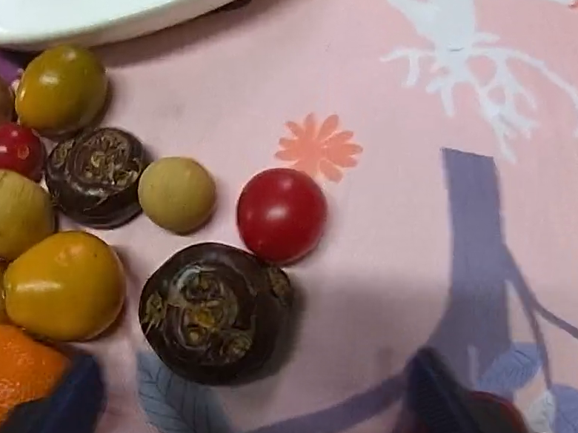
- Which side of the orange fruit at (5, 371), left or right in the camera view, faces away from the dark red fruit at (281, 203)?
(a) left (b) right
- (a)
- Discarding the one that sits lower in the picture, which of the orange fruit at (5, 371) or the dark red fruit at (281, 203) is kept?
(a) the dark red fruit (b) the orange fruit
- (a)
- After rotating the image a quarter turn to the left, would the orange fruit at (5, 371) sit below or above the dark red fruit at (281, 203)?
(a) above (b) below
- (b)
